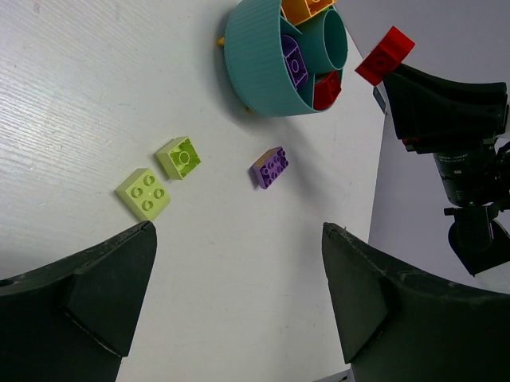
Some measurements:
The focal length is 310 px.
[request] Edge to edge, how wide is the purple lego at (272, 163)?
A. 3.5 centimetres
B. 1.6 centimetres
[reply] A
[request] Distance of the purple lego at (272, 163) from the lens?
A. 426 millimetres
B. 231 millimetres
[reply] A
